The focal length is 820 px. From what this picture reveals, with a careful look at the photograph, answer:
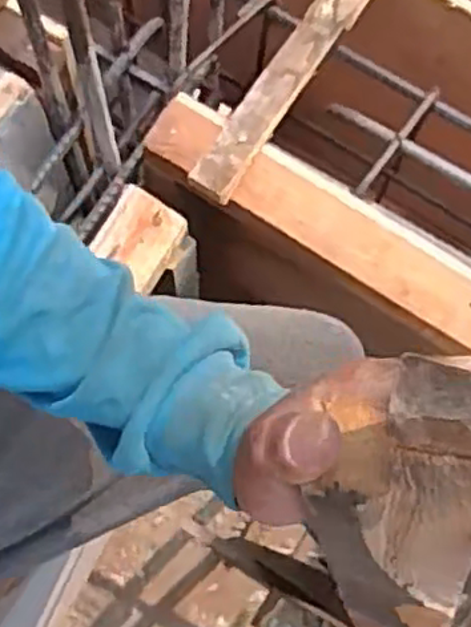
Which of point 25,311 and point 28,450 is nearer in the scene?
point 25,311

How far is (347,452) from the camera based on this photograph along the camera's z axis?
26.9cm

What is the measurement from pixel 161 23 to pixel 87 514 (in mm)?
460

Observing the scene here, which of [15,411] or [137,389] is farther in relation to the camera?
[15,411]

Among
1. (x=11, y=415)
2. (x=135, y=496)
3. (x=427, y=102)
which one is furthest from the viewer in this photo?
(x=427, y=102)

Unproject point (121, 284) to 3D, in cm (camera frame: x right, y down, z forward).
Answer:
(-5.3, -1.3, 38.1)

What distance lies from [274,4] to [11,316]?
521 millimetres

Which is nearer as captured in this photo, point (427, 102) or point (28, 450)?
point (28, 450)

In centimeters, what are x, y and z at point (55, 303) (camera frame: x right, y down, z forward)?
(-8.2, -0.4, 36.9)

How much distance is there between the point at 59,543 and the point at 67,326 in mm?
279

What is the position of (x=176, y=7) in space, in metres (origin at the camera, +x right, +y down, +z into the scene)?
(-0.047, -0.239, 0.653)

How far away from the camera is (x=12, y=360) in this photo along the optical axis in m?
0.38

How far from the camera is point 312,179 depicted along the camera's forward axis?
0.71 meters

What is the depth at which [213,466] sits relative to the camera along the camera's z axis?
1.138ft

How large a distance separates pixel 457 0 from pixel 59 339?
54.1cm

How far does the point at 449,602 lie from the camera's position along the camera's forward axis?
0.38m

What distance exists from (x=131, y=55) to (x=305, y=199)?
0.22 m

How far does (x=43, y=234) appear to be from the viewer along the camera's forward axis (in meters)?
0.39

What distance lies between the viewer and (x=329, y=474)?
264 millimetres

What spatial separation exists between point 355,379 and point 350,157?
0.67 meters

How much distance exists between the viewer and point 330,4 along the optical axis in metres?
0.70

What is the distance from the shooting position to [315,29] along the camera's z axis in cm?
69.9

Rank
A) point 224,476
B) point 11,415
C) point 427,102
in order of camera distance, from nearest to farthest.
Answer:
point 224,476
point 11,415
point 427,102
